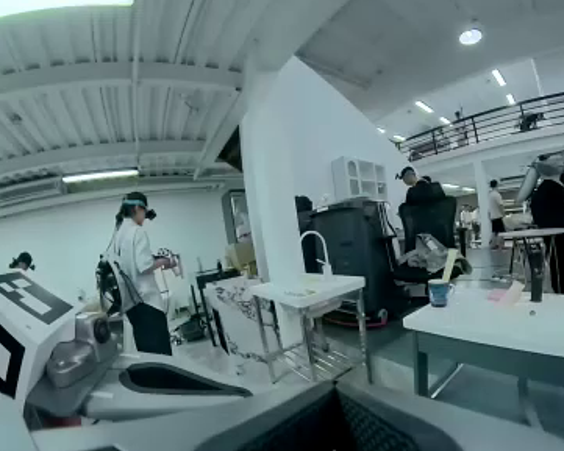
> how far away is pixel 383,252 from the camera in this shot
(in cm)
177.3 centimeters.
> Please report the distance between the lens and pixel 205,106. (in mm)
2948 millimeters.
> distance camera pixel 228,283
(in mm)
2034 millimeters.
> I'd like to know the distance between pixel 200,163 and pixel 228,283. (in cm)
274.9 centimeters.
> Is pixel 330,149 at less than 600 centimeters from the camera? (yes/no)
Yes.
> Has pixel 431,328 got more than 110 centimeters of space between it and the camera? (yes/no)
No.
